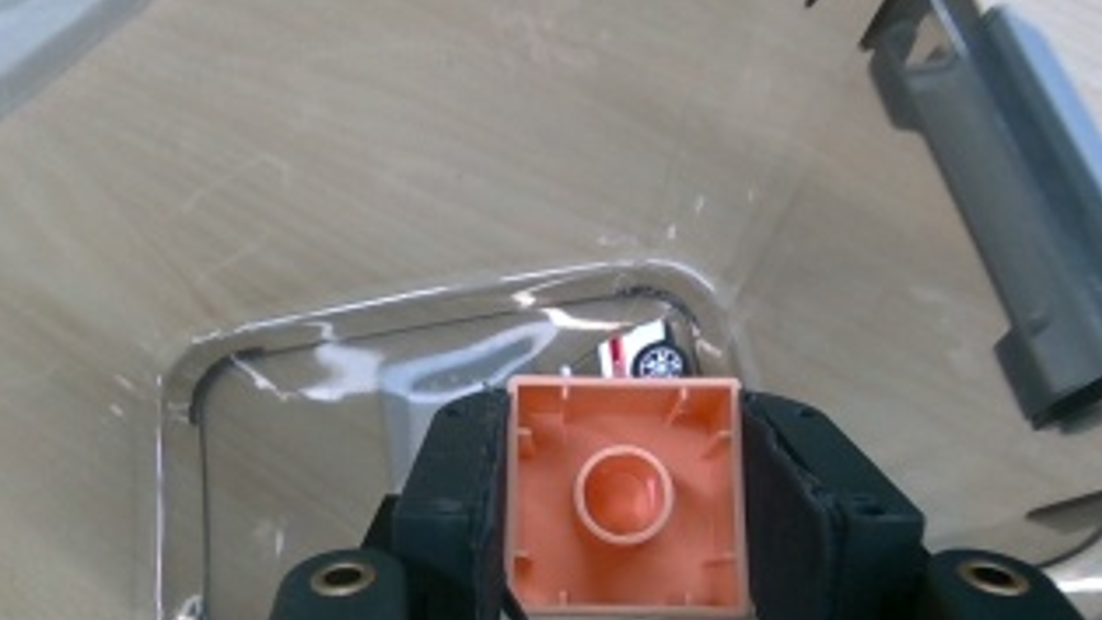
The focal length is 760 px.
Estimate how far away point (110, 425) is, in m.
0.248
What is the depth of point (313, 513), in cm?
23.8
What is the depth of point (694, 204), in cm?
28.6
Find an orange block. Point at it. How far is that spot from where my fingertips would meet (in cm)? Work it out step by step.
Where the fingertips would meet: at (618, 447), depth ~ 11.2 cm
Orange block: at (613, 464), depth ~ 10.4 cm
Forward = object depth - fingertip depth = 10.4 - 11.2 = -0.8 cm
Right of the fingertips ~ -0.1 cm
Down from the fingertips ~ 0.2 cm
Straight-line distance = sqrt(forward**2 + right**2 + down**2) = sqrt((-0.8)**2 + (-0.1)**2 + 0.2**2) = 0.8 cm
